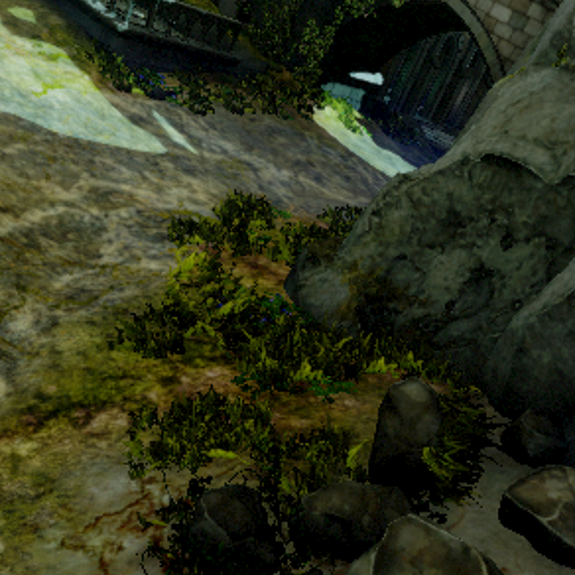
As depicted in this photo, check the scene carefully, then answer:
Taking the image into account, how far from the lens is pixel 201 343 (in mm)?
7468

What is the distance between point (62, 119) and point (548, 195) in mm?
9609

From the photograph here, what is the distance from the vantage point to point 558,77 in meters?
7.67

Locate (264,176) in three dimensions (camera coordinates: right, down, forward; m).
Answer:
(-0.45, -2.66, 15.14)

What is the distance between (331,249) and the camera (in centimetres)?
898

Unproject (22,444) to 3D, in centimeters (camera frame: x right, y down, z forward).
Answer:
(-229, 138, 588)

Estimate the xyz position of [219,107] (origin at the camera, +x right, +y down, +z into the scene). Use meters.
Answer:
(-1.72, -4.87, 17.29)

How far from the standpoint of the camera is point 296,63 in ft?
68.1

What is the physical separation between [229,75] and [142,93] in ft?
13.8

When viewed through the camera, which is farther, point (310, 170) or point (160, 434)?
point (310, 170)

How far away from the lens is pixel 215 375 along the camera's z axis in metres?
6.81

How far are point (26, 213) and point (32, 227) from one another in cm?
31

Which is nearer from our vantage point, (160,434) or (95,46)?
(160,434)

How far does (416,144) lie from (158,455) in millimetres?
24293

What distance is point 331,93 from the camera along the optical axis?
23409mm

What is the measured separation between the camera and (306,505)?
4509 millimetres

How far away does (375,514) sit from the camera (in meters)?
4.40

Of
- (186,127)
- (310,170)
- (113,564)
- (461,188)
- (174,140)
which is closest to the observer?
(113,564)

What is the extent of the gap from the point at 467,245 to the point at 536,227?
1.03 meters

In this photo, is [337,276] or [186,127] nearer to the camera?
[337,276]

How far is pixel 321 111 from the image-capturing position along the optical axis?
68.8 feet

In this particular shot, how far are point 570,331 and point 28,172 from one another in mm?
8832

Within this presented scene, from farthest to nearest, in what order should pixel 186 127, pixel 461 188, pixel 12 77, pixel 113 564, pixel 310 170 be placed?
pixel 310 170, pixel 186 127, pixel 12 77, pixel 461 188, pixel 113 564
